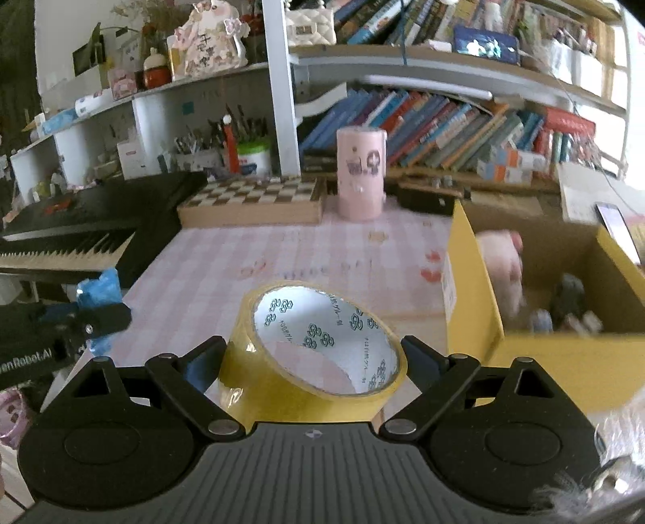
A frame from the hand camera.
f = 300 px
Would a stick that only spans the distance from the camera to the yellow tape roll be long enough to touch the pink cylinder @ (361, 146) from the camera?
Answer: no
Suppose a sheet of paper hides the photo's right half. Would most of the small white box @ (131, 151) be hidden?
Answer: no
